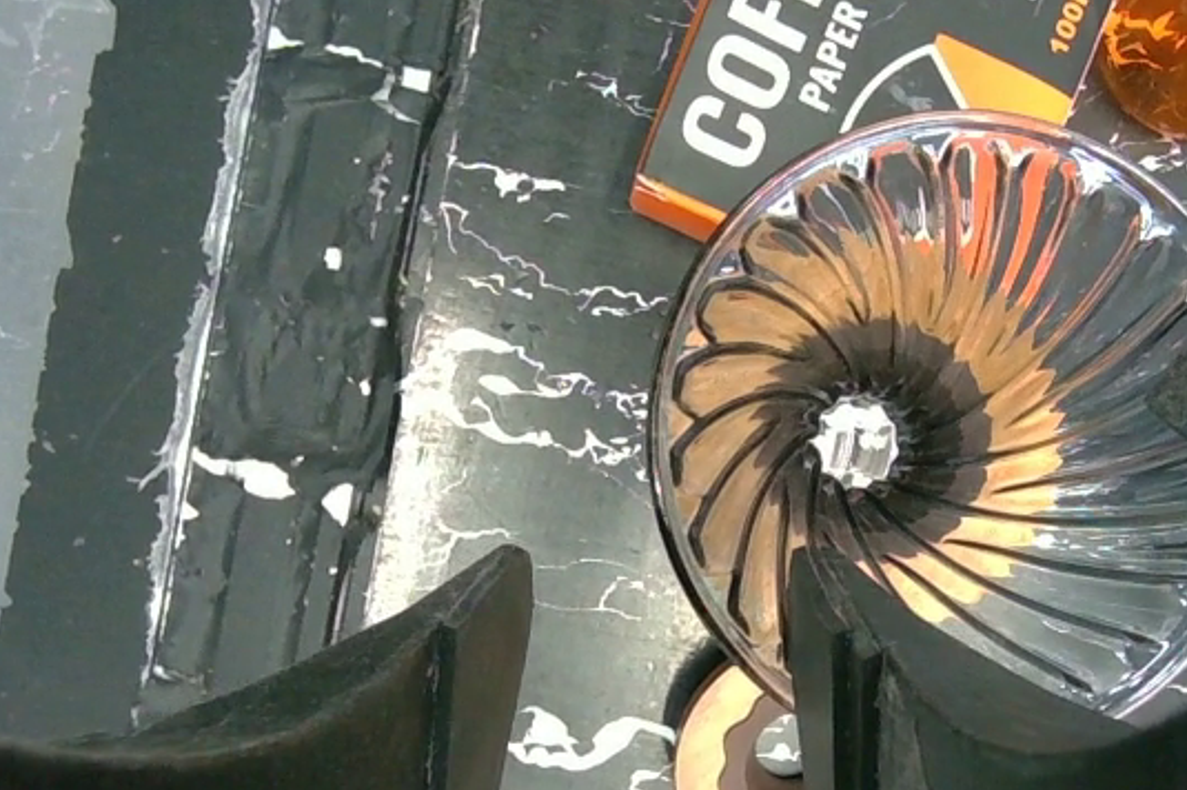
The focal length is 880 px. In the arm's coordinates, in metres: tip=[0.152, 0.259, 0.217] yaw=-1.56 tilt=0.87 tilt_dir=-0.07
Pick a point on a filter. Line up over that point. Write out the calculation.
Filter: at (921, 336)
Going straight down, the gripper lands at: (620, 495)
Error right in the image ≈ 0.063 m
Error up in the image ≈ 0.044 m
Image right, in the arm's axes = (cos(yaw), sin(yaw)) = (cos(-1.56), sin(-1.56)) = (0.011, -1.000)
Image up, in the arm's axes = (-sin(yaw), cos(yaw)) = (1.000, 0.011)
Move = error right * image right + error up * image up = 0.063 * (0.011, -1.000) + 0.044 * (1.000, 0.011) = (0.045, -0.063) m
New position = tip + move = (0.152, 0.259) + (0.045, -0.063) = (0.197, 0.196) m
Distance to move = sqrt(0.045^2 + (-0.063)^2) = 0.077 m
Already lined up (within 0.02 m)? 0.077 >= 0.02, so no
